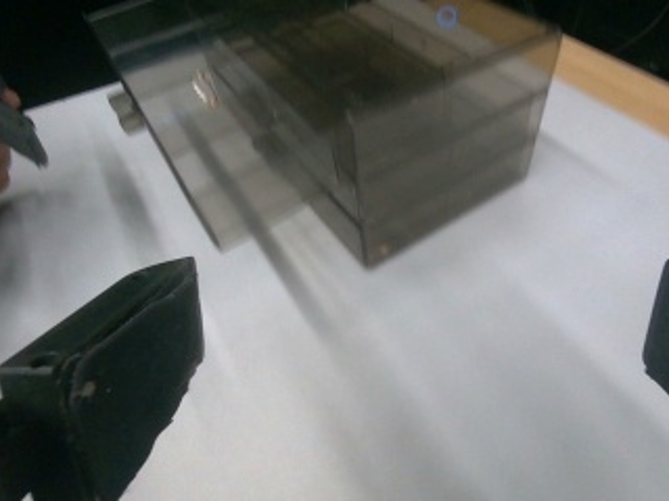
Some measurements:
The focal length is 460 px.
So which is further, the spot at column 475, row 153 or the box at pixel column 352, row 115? spot at column 475, row 153
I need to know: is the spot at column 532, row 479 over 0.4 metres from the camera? No.
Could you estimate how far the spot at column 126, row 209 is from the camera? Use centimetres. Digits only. 33.4
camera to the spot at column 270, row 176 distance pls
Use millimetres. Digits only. 194
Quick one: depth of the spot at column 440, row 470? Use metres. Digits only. 0.197
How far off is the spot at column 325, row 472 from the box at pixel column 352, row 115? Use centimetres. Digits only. 15.7
